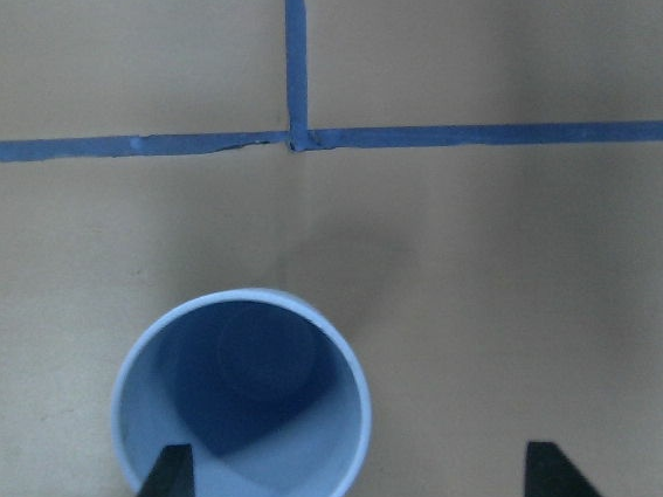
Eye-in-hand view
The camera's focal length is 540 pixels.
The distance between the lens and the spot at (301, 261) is 0.294 meters.
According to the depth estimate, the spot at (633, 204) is 0.301 meters from the camera.
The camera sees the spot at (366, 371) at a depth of 0.296 meters.
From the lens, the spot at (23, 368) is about 0.287 meters away.
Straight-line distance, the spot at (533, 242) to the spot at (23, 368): 0.284 meters.
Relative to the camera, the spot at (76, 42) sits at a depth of 0.288 meters.
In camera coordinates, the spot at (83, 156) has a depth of 0.288 meters.
